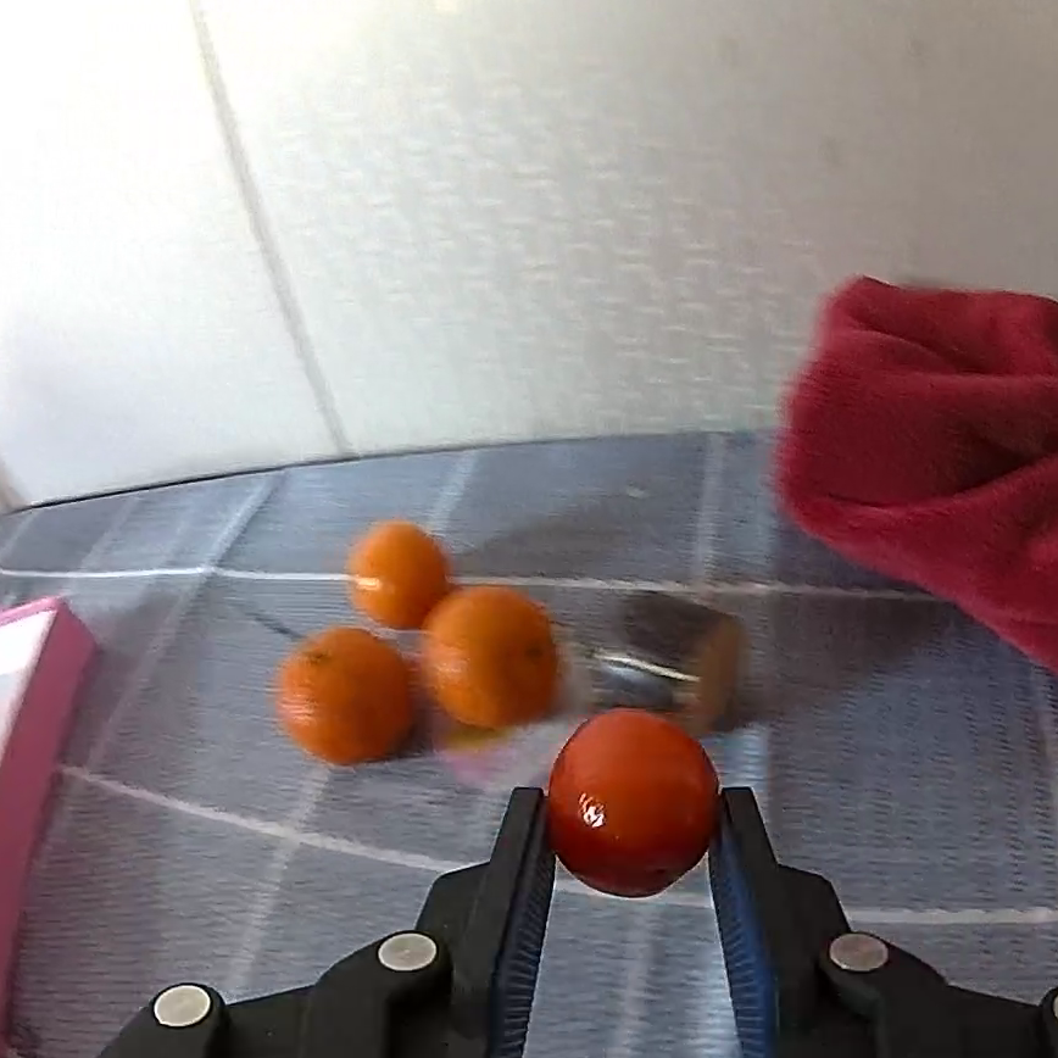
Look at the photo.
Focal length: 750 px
[request] Where along the depth axis is the red towel at [953, 455], counting from the camera? [centimeters]
[reply] 18.6 cm
[request] What width must the gripper clear to close on the small red tomato? [centimeters]
[reply] 2.6 cm
[request] How much distance separates the camera from the small red tomato? [centimeters]
[reply] 10.6 cm
